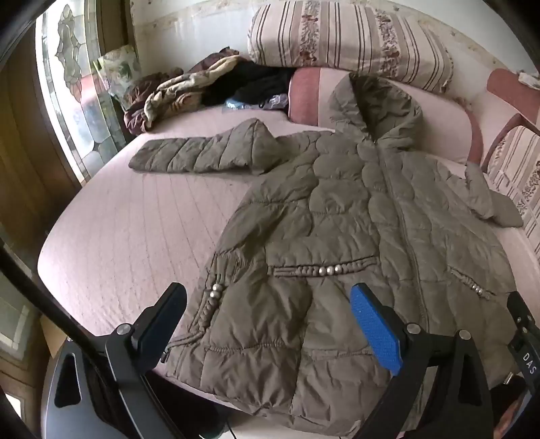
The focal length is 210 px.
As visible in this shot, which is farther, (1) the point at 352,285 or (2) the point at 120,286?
(2) the point at 120,286

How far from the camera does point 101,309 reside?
21.1 cm

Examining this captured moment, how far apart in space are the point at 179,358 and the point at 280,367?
0.096 metres

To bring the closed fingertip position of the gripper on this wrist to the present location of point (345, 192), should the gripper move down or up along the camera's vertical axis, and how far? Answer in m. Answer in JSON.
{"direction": "up", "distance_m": 0.088}

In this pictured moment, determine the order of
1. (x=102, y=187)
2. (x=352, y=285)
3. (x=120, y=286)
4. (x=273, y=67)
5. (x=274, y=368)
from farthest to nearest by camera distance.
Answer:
(x=273, y=67) → (x=102, y=187) → (x=120, y=286) → (x=352, y=285) → (x=274, y=368)

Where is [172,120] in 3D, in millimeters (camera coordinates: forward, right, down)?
(653, -363, -402)

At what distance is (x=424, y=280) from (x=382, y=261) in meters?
0.066

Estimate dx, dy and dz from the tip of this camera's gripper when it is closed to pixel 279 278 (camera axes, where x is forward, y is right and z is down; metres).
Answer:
(0.086, 0.012, 0.021)

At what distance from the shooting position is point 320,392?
0.430 feet

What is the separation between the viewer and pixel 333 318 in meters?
0.182

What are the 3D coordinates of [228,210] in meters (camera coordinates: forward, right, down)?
(0.339, -0.066, -0.026)

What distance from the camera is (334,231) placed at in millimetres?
259

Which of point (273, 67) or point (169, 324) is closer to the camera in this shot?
point (169, 324)

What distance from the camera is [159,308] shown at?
79 millimetres

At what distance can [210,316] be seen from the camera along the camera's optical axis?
0.622ft

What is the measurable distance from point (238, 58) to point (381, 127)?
61.3 cm

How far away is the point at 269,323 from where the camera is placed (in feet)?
0.579

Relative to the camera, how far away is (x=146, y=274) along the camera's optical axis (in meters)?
0.251

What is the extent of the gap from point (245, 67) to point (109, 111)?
2.320ft

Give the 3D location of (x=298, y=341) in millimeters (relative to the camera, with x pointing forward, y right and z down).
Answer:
(168, 28, 106)

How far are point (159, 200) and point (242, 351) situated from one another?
0.319 metres

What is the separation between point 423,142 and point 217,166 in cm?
68.0

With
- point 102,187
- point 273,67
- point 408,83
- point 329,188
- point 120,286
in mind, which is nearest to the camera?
point 120,286

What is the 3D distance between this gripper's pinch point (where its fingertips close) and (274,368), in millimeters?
86

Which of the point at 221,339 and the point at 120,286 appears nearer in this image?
the point at 221,339

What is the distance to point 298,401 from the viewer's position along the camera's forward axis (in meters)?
0.129

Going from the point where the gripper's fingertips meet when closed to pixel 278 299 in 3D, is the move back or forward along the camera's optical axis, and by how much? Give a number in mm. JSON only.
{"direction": "forward", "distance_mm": 65}
